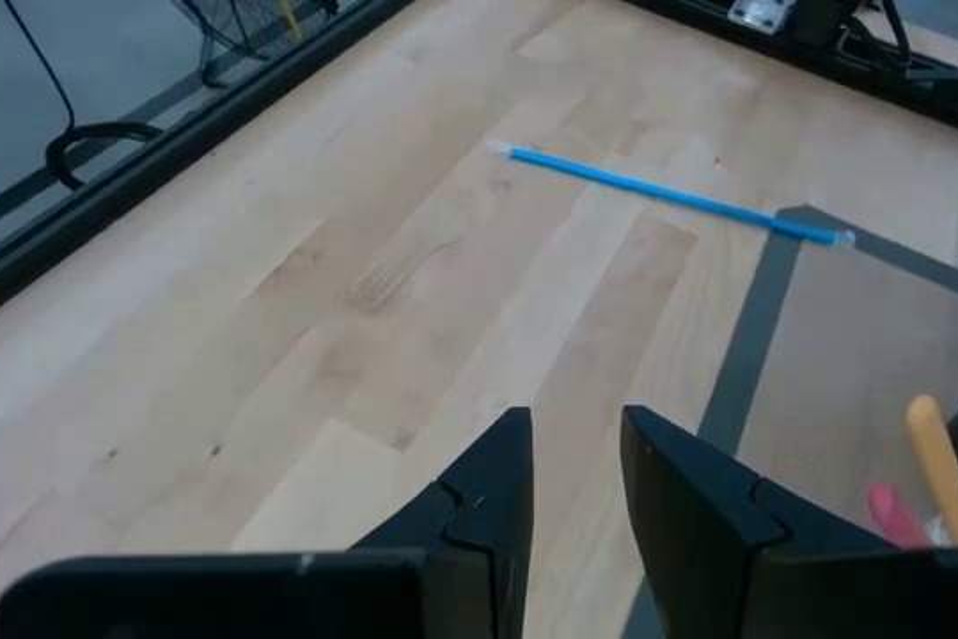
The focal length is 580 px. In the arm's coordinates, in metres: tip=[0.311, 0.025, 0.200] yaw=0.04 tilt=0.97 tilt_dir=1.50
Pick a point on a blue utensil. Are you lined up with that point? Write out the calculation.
Blue utensil: at (657, 190)
Spot straight below the gripper: (474, 609)
Error right in the picture ≈ 0.127 m
Error up in the picture ≈ 0.297 m
Picture right, in the arm's axes = (cos(yaw), sin(yaw)) = (cos(0.04), sin(0.04)) = (0.999, 0.040)
Picture up, in the arm's axes = (-sin(yaw), cos(yaw)) = (-0.040, 0.999)
Move = error right × picture right + error up × picture up = 0.127 × (0.999, 0.040) + 0.297 × (-0.040, 0.999) = (0.115, 0.302) m
Target = tip + move = (0.311, 0.025) + (0.115, 0.302) = (0.426, 0.327) m
Length of the move = √(0.115² + 0.302²) = 0.323 m
Lined up (within 0.02 m)? 0.323 ≥ 0.02, so no
